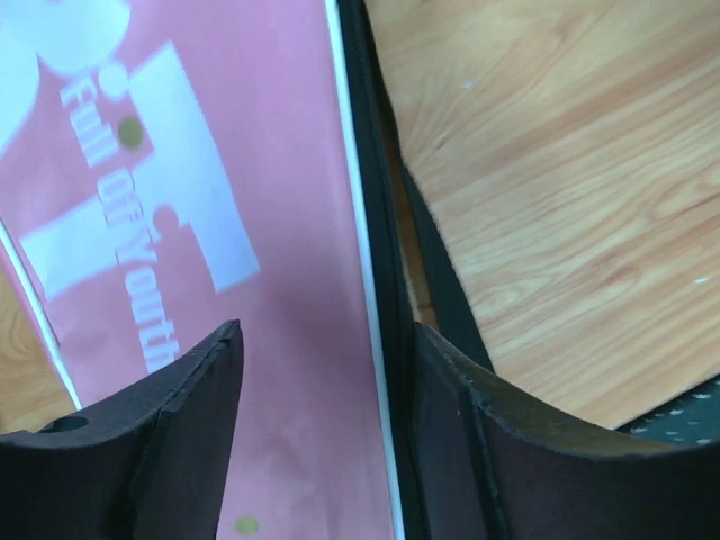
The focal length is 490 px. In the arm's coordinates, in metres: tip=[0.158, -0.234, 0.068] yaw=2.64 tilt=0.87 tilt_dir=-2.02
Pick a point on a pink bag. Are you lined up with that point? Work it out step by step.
Pink bag: at (141, 118)
Where the gripper would land if it went straight down: (332, 313)
Gap right in the image ≈ -0.080 m
Gap up in the image ≈ 0.079 m
Image right, in the arm's axes = (cos(yaw), sin(yaw)) = (cos(2.64), sin(2.64)) = (-0.877, 0.481)
Image up, in the arm's axes = (-sin(yaw), cos(yaw)) = (-0.481, -0.877)
Move = gap right × image right + gap up × image up = -0.080 × (-0.877, 0.481) + 0.079 × (-0.481, -0.877) = (0.032, -0.108) m
Goal = tip + move = (0.158, -0.234) + (0.032, -0.108) = (0.190, -0.342) m
Length of the move = √(0.032² + (-0.108)²) = 0.113 m
Lined up (within 0.02 m)? 0.113 ≥ 0.02, so no
